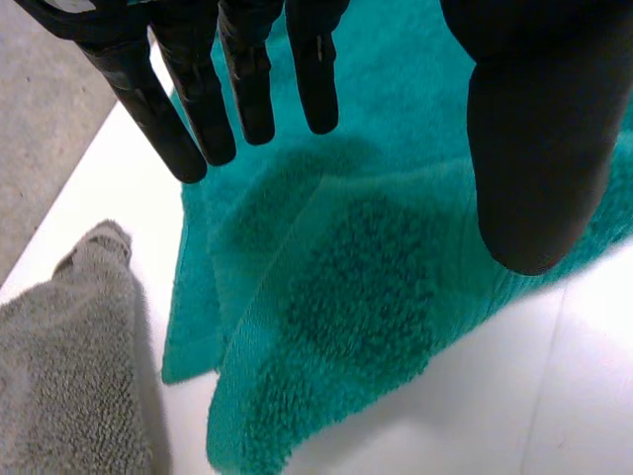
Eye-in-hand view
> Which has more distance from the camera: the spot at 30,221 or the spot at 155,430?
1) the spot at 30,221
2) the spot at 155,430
1) the spot at 30,221
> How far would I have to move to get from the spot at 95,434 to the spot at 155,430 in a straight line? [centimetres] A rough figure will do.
3 cm
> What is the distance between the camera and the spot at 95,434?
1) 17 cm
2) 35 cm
1) 17 cm
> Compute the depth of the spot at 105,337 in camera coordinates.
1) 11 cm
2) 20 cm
2) 20 cm
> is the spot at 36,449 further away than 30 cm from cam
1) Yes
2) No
2) No
